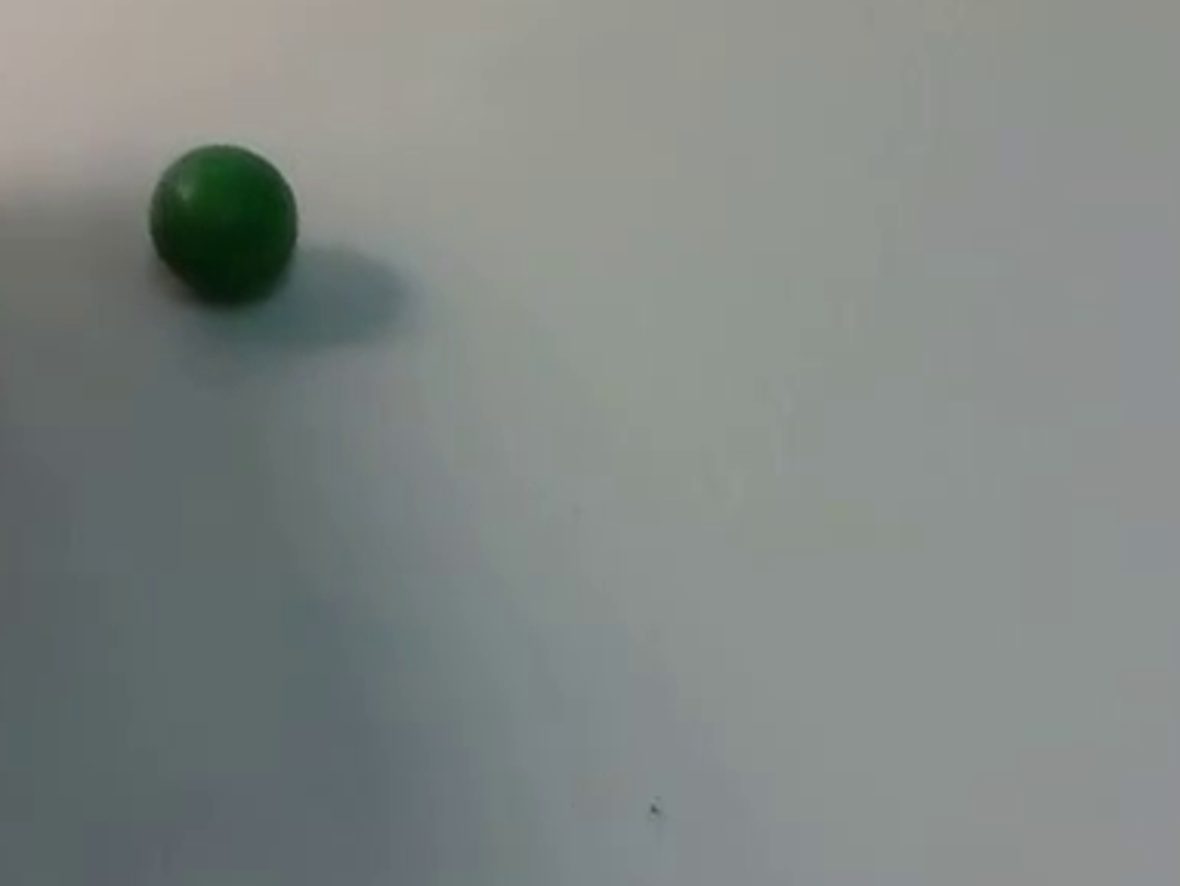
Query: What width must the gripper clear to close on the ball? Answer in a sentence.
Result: The ball has a width of 4.2 centimeters.
